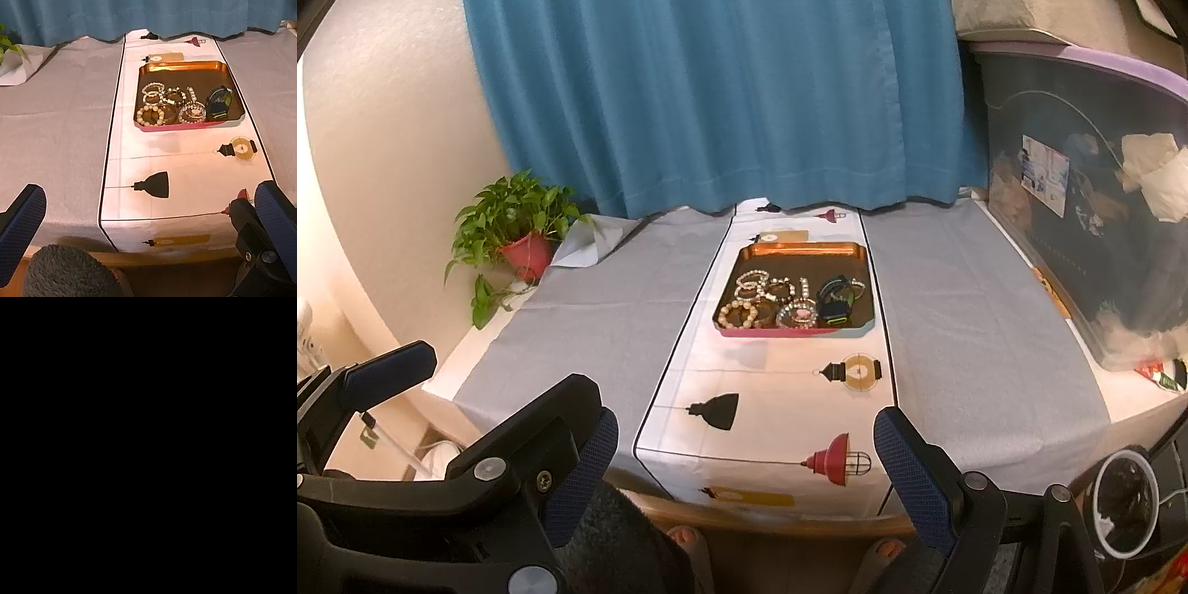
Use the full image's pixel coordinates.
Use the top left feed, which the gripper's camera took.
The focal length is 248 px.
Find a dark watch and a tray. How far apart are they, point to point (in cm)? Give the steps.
Dark watch: at (218, 100), depth: about 55.3 cm
Tray: at (225, 72), depth: about 67.1 cm
Difference in the image plane: about 10.2 cm
Depth difference = 67.1 - 55.3 = 11.8 cm
Total distance = sqrt(difference in the image plane^2 + depth difference^2) = sqrt(10.2^2 + 11.8^2) = 15.6 cm
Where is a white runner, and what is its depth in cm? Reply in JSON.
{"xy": [179, 161], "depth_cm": 46.8}
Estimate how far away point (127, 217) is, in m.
0.391
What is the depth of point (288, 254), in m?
0.068
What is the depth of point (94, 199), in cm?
42.4
